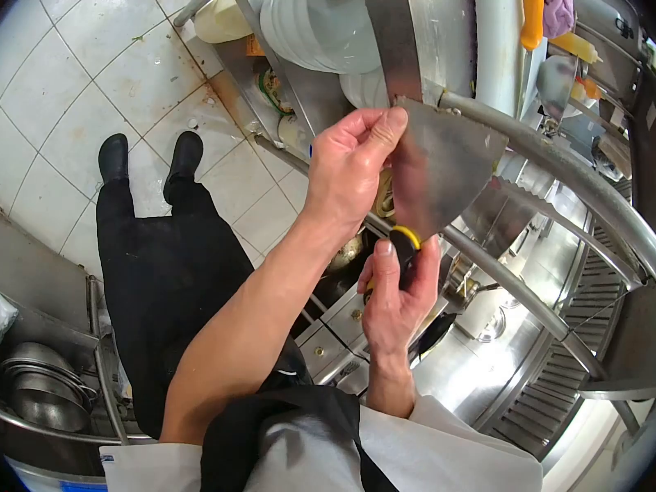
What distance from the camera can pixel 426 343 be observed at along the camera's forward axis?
5.574 ft

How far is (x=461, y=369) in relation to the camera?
72.15 inches

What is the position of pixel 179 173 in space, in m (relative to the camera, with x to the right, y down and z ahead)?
(-0.520, -0.251, 0.746)

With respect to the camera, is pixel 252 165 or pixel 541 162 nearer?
pixel 541 162

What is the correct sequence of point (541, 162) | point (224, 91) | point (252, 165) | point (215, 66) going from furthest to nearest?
1. point (252, 165)
2. point (224, 91)
3. point (215, 66)
4. point (541, 162)

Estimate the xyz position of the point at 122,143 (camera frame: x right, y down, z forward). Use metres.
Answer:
(-0.672, -0.328, 0.572)

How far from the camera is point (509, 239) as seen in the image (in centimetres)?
29.2

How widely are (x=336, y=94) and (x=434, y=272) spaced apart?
0.423 m

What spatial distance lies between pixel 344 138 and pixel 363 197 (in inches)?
2.14

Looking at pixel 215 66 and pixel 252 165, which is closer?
pixel 215 66

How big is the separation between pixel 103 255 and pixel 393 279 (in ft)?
1.907

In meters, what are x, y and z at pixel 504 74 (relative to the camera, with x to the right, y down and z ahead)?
(0.167, -0.159, 0.151)

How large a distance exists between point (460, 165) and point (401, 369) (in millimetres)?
219

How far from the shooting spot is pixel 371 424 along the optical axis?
227mm

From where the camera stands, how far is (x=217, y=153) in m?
0.892

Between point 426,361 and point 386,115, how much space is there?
2019 mm

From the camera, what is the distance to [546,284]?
1835 mm

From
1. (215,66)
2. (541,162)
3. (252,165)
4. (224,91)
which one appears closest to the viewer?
(541,162)

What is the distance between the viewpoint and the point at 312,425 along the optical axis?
214mm

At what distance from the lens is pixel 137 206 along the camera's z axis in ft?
2.464

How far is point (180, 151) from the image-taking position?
0.739m

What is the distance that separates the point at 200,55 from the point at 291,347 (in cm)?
93.2
